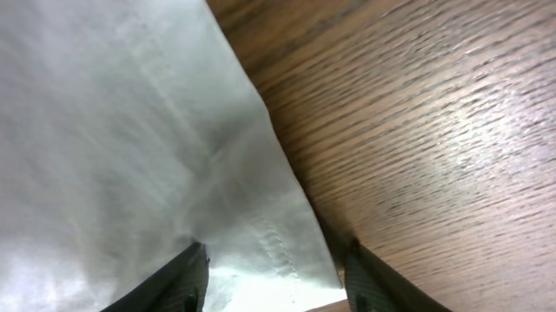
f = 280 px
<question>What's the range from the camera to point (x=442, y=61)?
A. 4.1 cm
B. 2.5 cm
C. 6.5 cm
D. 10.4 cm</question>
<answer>C</answer>
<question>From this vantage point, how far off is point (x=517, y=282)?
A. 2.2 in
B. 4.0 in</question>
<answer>B</answer>
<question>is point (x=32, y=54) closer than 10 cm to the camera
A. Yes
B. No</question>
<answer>A</answer>
